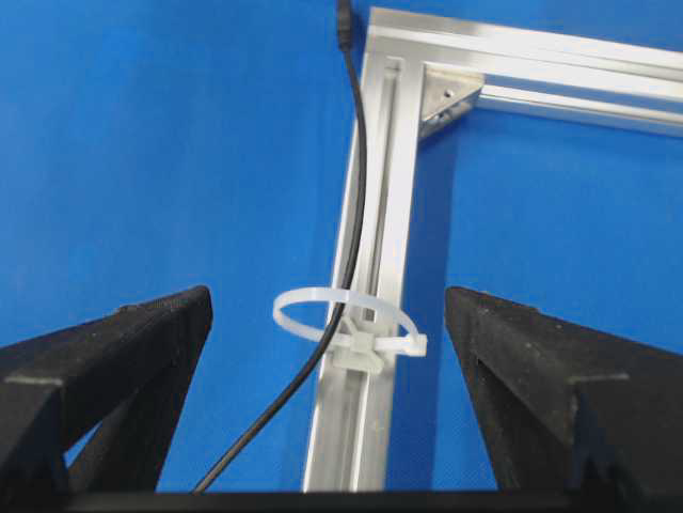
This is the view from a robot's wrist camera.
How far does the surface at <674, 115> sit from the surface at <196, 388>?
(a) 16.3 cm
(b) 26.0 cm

(b) 26.0 cm

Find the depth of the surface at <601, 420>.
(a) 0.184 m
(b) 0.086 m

(b) 0.086 m

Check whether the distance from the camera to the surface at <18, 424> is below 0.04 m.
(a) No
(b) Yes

(a) No

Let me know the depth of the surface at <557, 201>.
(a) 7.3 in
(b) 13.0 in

(b) 13.0 in

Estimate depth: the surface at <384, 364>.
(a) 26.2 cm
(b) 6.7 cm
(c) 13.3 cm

(a) 26.2 cm

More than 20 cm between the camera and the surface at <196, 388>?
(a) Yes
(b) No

(a) Yes

